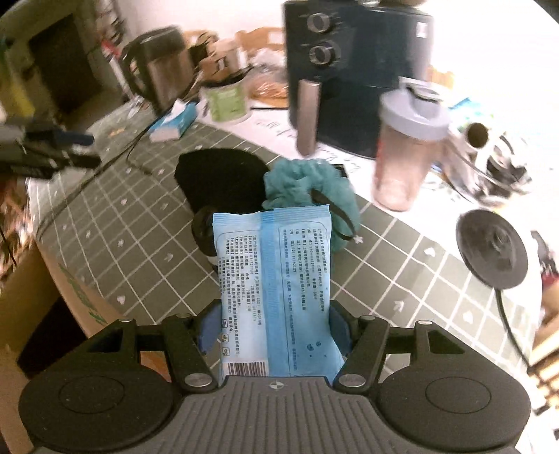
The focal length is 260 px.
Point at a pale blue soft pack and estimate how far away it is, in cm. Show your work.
Location: (272, 256)
Endpoints: (221, 299), (329, 293)
Apparent span = sqrt((329 - 221)^2 + (299 - 293)^2) = 108 px
Physical span ≈ 5.8 cm
Distance from the camera = focal length * physical span / apparent span = 260 * 5.8 / 108 = 14.0 cm
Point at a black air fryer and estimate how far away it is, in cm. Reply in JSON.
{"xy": [350, 46], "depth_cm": 27.2}
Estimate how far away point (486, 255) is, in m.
0.280
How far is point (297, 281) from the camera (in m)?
0.138
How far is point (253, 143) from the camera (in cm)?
48.0
